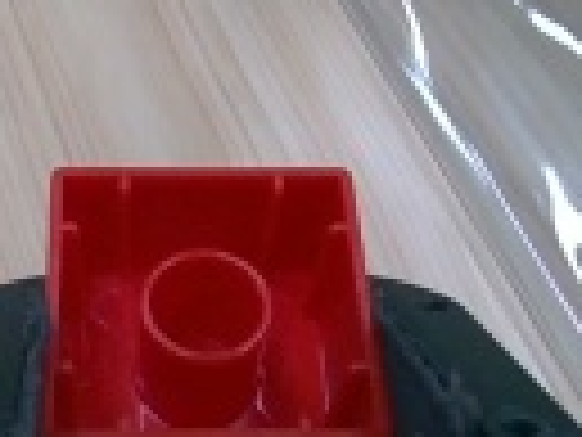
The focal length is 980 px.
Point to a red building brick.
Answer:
(205, 340)

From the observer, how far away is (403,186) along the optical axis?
0.17m

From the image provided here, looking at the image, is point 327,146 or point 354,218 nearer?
point 354,218

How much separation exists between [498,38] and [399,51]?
0.02 metres

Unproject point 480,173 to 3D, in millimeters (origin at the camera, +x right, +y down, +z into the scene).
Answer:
(31, -7, 172)

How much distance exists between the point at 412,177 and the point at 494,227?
1.5 centimetres

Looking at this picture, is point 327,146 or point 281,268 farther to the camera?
point 327,146

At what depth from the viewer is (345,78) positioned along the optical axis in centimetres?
18.0

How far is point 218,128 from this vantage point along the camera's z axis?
0.17 m

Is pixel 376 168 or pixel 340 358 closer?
pixel 340 358

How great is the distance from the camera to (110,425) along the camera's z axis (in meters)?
0.09

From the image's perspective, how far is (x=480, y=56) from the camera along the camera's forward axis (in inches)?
7.38

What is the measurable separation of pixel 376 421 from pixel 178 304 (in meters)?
0.02

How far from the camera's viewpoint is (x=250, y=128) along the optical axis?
170 mm

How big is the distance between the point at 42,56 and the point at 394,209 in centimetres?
6.7

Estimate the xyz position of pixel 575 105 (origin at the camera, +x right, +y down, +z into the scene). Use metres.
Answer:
(0.048, -0.019, 0.184)

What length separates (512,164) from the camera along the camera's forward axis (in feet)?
0.57

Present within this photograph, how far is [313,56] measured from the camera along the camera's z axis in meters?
0.18
